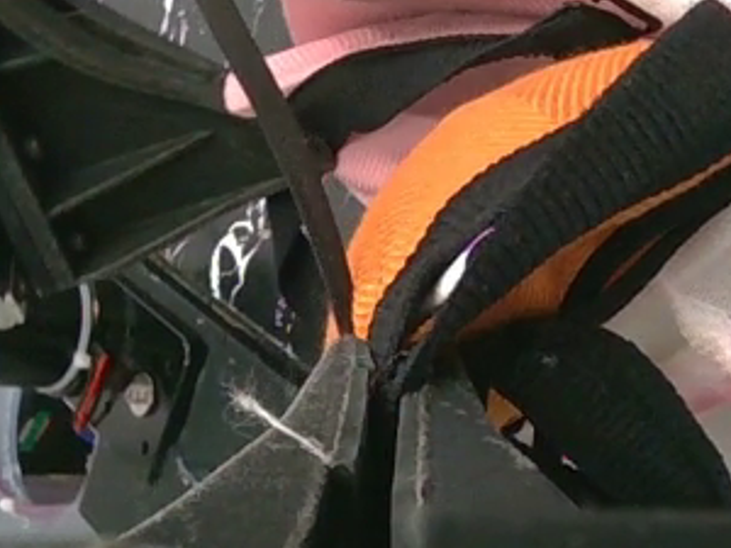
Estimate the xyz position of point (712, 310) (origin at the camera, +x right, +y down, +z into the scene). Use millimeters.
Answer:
(58, 6, 174)

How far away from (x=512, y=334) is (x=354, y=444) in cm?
4.3

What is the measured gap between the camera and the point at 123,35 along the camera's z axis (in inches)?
10.82

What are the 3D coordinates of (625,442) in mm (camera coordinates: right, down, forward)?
(34, 22, 137)

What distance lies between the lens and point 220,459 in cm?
45.4

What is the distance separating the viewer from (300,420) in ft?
0.363

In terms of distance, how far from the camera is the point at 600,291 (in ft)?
0.499

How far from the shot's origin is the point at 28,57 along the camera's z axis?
252 mm

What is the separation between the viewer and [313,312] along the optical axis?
417 mm

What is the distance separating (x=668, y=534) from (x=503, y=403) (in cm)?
10.6

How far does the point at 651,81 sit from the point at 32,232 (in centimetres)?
18.4

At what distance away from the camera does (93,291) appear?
1.717 ft

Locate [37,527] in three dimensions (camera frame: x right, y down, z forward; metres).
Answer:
(-0.167, 0.130, 0.561)

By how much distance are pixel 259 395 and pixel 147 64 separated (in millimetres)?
197

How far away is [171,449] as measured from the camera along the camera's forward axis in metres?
0.485

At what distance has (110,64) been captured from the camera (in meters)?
0.262
